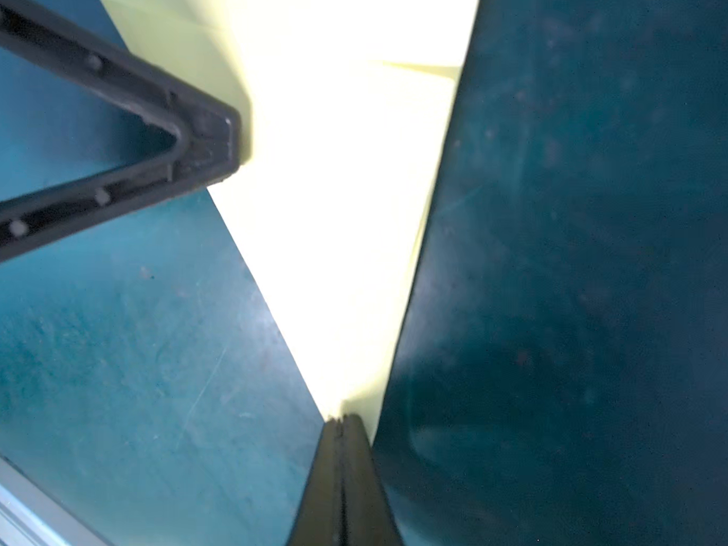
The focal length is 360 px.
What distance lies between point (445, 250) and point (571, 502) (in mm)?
59

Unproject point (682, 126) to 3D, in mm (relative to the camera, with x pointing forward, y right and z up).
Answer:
(63, 54, 24)

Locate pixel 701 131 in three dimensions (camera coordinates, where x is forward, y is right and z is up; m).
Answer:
(0.063, 0.056, 0.023)

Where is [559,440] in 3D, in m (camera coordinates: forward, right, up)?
(0.084, 0.041, -0.033)

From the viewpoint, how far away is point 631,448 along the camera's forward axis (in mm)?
80

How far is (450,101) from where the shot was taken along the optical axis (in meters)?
0.071

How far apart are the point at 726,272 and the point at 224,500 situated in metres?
0.148

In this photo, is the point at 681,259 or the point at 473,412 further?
the point at 473,412

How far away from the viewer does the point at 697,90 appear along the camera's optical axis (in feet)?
0.201

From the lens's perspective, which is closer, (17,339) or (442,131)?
(442,131)

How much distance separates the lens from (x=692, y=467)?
0.078m

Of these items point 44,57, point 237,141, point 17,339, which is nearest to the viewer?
point 44,57

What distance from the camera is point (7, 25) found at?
5.4 cm

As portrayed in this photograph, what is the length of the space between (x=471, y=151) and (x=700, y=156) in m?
0.037

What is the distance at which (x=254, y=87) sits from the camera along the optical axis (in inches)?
3.22

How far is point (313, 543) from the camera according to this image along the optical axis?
0.064 meters

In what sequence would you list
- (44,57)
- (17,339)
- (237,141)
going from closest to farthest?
(44,57), (237,141), (17,339)

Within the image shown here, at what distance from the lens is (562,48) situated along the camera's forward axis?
65 mm

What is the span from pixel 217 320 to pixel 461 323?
7.3 centimetres

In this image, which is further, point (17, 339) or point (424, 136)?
point (17, 339)

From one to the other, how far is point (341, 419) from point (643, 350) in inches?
2.71

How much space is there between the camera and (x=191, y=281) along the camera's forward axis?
11.0 cm
